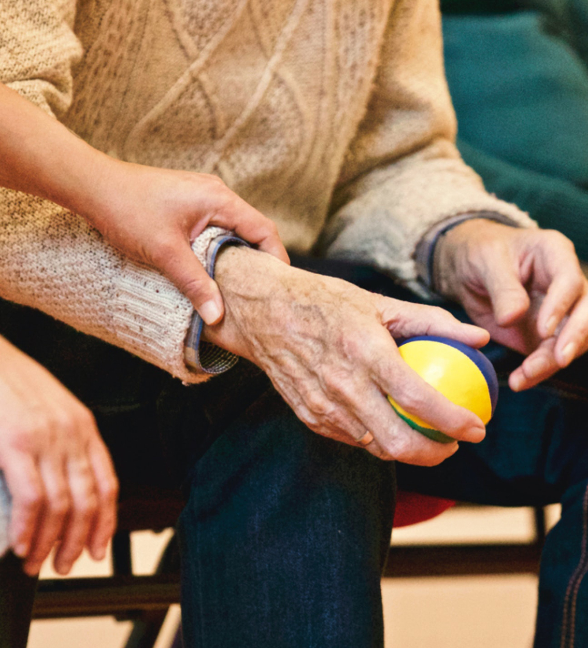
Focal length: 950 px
<question>Need depth of the grey shirt cuff @ (x=439, y=232) from the camera. [metres] Just the number.</question>
<answer>0.759</answer>
<question>What depth would a depth sensor at the camera report for the ribbed sleeve cuff @ (x=168, y=317) in metres? Just the number.</question>
<answer>0.589</answer>
<question>Estimate depth: the yellow ball @ (x=450, y=378). [metres] Just the number.</question>
<answer>0.537</answer>
<question>At what distance from the camera does point (x=403, y=55) appear in metres? Just the number.</question>
<answer>0.797</answer>
<question>is point (x=547, y=463) further away than 0.4 meters from cam
Yes or no?</question>
<answer>yes</answer>
<question>Which is the far one, point (x=14, y=358) or point (x=47, y=3)?</question>
<answer>point (x=47, y=3)</answer>
